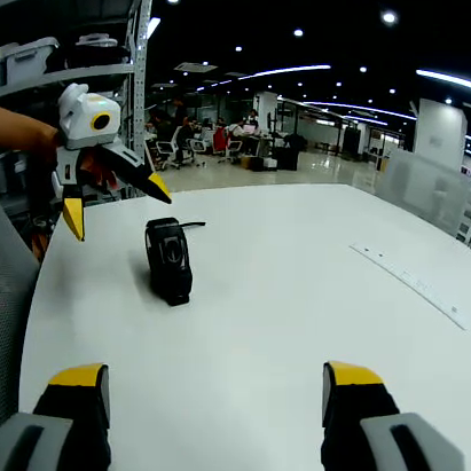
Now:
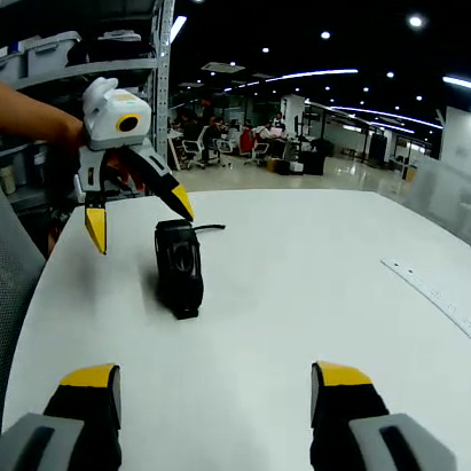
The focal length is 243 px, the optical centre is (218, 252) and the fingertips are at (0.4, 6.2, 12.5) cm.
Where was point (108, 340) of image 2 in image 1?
[105, 336]
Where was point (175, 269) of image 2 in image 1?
[167, 261]
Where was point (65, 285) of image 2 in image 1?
[61, 287]
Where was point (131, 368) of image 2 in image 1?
[124, 365]
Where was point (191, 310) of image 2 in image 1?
[183, 296]
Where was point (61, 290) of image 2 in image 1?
[57, 292]
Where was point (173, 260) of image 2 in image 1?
[165, 253]
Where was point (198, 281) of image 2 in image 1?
[187, 271]
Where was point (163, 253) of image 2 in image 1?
[154, 248]
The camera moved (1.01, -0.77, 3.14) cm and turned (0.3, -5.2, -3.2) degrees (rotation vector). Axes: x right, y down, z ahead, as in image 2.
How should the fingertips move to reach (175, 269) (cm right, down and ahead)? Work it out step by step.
Same point in image 1: (167, 261)
Lens distortion: small
With the camera's turn undone = (167, 261) rotated by (-0.3, 5.2, 3.2) degrees = (189, 260)
Shift in x = 189 − 175 = 14 px
Pixels from centre = 189 − 218 = -29 px
Depth = (focal length × move right − pixels from centre × move ahead) / shift = (243 × 1.01 − (-29) × 3.14) / 14 = (245.43 − (-91.06)) / 14 = 336.49 / 14 = 24.0 cm
Right of the camera = (x − centre x) × depth / focal length = (175 − 218) × 24.0 / 243 = -4.2 cm
Down from the camera = (y − centre y) × depth / focal length = (269 − 252) × 24.0 / 243 = 1.7 cm
From the fingertips = (right, down, depth) − fingertips = (-4.2, 1.7, 24.0) − (0.4, 6.2, 12.5) = (-4.6, -4.5, 11.5) cm
Between the fingers? no
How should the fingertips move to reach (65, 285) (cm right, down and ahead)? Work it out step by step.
Same point in image 1: (61, 287)
Lens distortion: too large to triangulate
Estimated depth ≈ 28.6 cm
Right of the camera ≈ -21.1 cm
Down from the camera ≈ 4.6 cm
From the fingertips = (right, down, depth) − fingertips = (-21.1, 4.6, 28.6) − (0.4, 6.2, 12.5) = (-21.5, -1.6, 16.1) cm
Between the fingers? no
